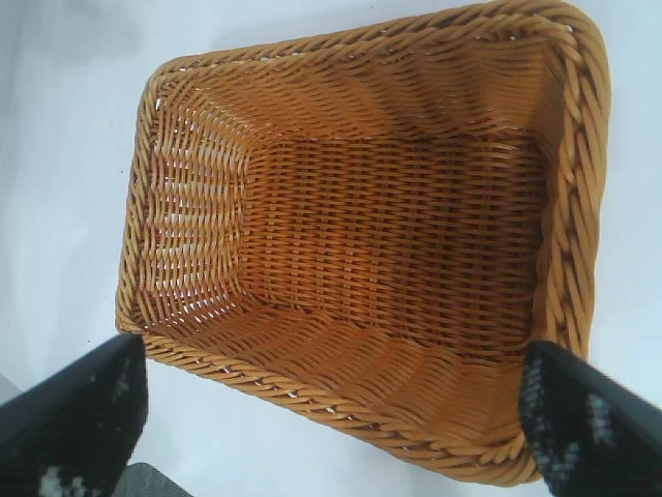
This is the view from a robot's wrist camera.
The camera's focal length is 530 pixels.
**What's the spatial distance between point x=451, y=351 and point x=379, y=305?
A) 5 cm
B) 3 cm**
A

**Can you tell how far point x=112, y=457 is from the camera?
A) 4 cm
B) 11 cm
C) 7 cm**
B

**Give me the range from the camera to point x=451, y=351.
A) 9 cm
B) 16 cm
C) 5 cm
D) 29 cm**
D

**Of point x=445, y=53 and point x=246, y=441, which one is farther from the camera?
A) point x=246, y=441
B) point x=445, y=53**
A

**Need the farther of point x=459, y=323 and point x=471, y=25 from the camera.
A) point x=459, y=323
B) point x=471, y=25**
A

**Measure point x=459, y=323 to point x=445, y=53, straight line.
A) 3 cm
B) 7 cm
C) 14 cm**
C

**From where this photo was taken, how far away is point x=379, y=305?
A) 96 cm
B) 55 cm
C) 18 cm
D) 32 cm**
D

